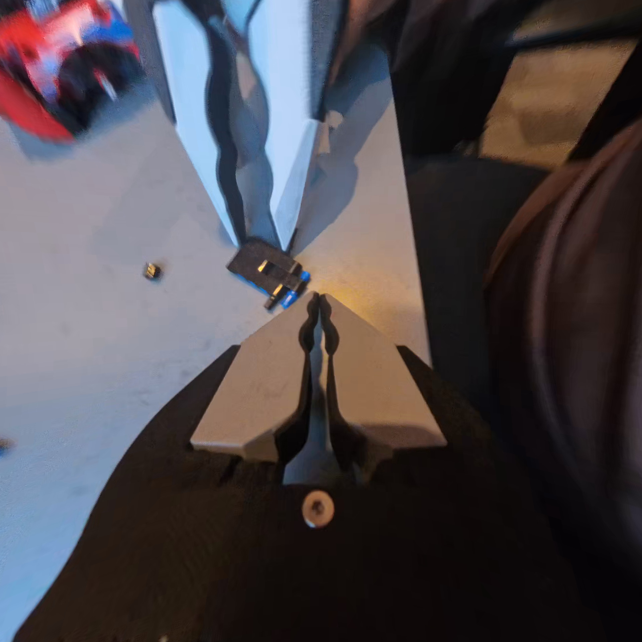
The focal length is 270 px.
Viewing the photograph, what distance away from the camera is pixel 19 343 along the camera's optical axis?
0.533 ft

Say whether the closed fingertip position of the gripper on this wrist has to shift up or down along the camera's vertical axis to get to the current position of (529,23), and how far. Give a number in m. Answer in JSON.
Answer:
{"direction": "up", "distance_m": 0.197}

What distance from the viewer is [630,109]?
26.2 centimetres

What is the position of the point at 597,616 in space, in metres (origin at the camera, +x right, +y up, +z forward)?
(0.187, -0.200, 0.183)

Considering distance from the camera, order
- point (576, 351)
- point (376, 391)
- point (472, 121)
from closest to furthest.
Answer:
point (376, 391) < point (576, 351) < point (472, 121)

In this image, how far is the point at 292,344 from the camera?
0.314ft

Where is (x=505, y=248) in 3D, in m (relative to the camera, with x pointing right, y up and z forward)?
(0.166, 0.066, 0.243)

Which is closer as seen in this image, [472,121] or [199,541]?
[199,541]

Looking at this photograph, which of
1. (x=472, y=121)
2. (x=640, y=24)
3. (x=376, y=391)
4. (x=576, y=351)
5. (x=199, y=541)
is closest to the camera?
(x=199, y=541)

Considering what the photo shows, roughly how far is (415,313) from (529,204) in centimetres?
19.8

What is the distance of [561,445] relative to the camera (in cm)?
16.6

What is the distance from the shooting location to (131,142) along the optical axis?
7.68 inches

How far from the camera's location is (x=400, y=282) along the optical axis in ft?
0.51

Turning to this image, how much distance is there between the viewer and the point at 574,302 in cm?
15.4

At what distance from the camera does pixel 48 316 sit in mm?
166

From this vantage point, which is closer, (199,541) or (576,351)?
(199,541)

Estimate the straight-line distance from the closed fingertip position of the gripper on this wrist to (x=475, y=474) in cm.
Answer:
11.1

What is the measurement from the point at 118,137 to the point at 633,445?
14.12 inches

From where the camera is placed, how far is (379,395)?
77 millimetres

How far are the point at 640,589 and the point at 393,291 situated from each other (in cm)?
26.3

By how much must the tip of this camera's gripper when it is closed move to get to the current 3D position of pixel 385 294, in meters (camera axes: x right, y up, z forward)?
(0.037, 0.000, 0.001)

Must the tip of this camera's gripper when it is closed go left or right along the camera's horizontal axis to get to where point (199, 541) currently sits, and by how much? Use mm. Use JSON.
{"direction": "left", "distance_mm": 20}

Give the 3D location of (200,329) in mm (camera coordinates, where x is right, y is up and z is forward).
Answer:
(-70, -5, 157)

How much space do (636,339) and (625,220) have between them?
6.4cm

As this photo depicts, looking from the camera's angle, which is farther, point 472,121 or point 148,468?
point 472,121

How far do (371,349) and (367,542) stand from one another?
0.183 ft

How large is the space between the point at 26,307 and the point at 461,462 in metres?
0.24
